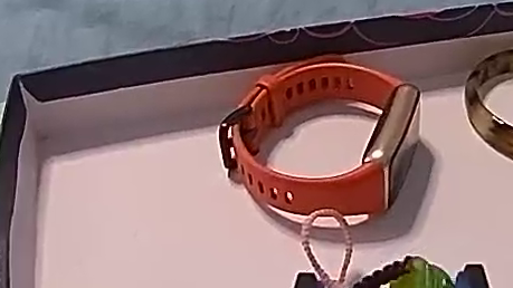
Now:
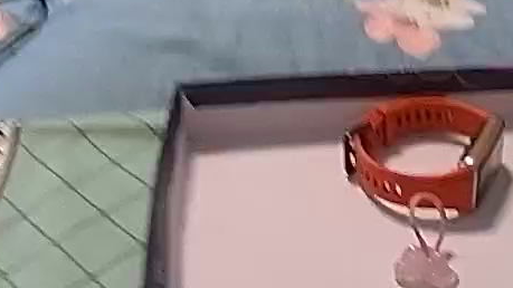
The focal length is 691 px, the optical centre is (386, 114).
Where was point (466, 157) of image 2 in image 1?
[373, 148]
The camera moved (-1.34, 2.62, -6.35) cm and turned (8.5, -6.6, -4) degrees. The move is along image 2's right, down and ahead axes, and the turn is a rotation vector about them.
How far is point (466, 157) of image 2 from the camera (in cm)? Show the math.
Match in image 1: (373, 148)
Lens distortion: small
With the camera's turn undone = (373, 148) rotated by (-8.5, 6.6, 4) degrees = (447, 254)
Disparity in y = 254 - 157 = 97 px
Pixels from centre = 254 - 114 = 140 px
Depth = (focal length × move down - pixels from centre × move ahead) / disparity = (691 × 2.62 - 140 × (-6.35)) / 97 = (1810.42 - (-889)) / 97 = 2699.42 / 97 = 27.8 cm
